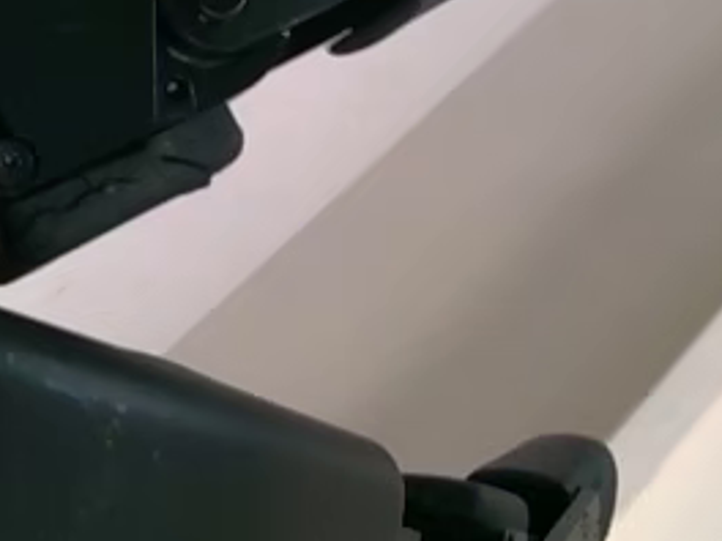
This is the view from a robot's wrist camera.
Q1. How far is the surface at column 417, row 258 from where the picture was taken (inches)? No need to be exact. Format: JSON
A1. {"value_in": 43}

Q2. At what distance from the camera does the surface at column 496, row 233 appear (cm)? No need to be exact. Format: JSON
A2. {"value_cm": 112}

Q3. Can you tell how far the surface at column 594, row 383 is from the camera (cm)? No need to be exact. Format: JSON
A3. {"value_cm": 109}

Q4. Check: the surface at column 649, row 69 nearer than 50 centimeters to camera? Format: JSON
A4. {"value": false}

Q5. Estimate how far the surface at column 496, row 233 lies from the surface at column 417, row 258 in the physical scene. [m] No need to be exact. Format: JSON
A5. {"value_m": 0.09}

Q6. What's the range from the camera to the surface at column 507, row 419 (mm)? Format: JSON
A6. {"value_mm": 1079}

